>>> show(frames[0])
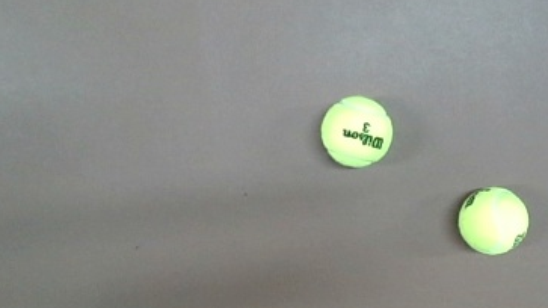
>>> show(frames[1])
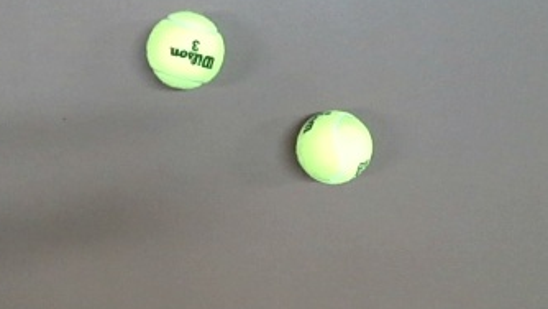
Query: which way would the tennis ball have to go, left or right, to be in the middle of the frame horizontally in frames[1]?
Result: Right
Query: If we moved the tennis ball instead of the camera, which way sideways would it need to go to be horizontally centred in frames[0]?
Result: Left
